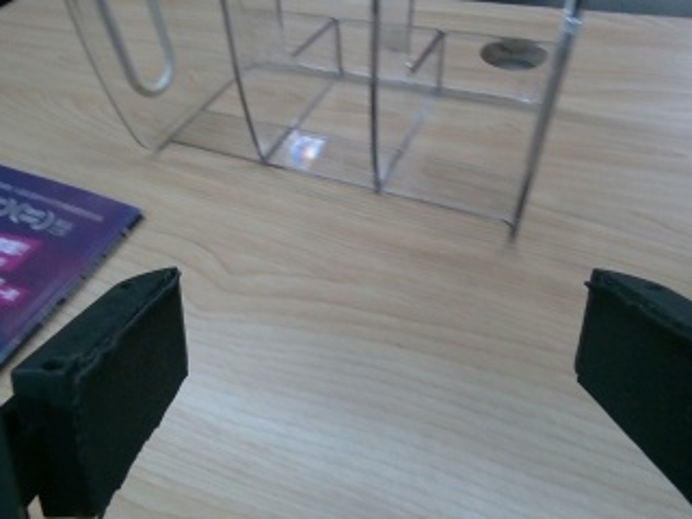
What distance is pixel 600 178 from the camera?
269 millimetres

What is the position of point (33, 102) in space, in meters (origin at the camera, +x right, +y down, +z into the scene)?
(-0.256, -0.128, 0.377)

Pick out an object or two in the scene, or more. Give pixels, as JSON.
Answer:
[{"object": "acrylic box", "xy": [368, 107]}]

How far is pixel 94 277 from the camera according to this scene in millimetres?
253

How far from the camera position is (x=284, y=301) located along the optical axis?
233 mm

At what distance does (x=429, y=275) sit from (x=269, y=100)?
0.20 metres

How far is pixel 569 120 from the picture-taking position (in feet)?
1.00

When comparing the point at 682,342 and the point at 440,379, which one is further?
the point at 440,379

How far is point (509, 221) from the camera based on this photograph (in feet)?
0.83

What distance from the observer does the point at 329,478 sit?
0.18 metres

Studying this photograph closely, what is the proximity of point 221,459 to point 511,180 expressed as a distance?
0.692 ft

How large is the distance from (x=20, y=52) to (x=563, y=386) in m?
0.53

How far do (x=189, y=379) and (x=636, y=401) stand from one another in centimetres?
17.8

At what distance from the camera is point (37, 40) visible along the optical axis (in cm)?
45.4

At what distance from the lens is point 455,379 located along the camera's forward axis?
200mm

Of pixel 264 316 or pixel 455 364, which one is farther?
pixel 264 316

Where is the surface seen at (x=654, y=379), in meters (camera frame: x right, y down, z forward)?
(0.050, 0.020, 0.077)

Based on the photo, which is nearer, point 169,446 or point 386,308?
point 169,446
